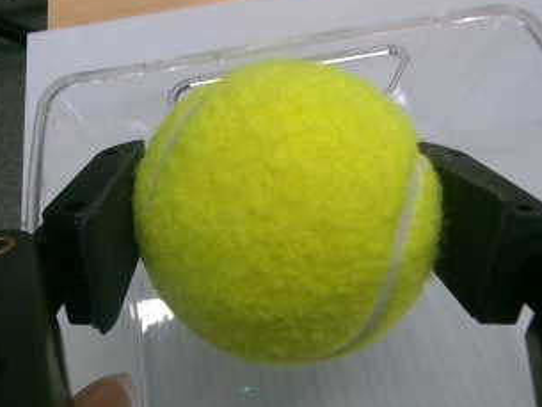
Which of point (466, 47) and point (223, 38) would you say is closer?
point (466, 47)

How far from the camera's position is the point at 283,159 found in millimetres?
74

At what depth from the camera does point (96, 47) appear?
22.2 cm

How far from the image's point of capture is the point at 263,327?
0.261 ft

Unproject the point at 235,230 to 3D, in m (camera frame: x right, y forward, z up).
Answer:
(-0.007, 0.075, -0.005)

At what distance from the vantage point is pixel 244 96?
0.261 feet

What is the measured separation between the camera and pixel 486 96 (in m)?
0.209

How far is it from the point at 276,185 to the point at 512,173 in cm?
16.4

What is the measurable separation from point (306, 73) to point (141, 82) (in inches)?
2.55

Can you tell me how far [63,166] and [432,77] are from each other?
145mm

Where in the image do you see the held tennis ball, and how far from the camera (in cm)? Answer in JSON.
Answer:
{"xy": [285, 208], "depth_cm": 7.3}

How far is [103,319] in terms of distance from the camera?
8.0 centimetres

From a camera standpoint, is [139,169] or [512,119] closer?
[139,169]

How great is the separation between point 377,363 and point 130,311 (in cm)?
10.4

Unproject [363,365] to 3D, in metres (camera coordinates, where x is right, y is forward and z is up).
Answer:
(0.036, 0.155, -0.064)

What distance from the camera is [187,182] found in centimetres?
8.0

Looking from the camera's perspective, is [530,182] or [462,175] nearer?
[462,175]

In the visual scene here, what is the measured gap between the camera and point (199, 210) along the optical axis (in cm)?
7.8
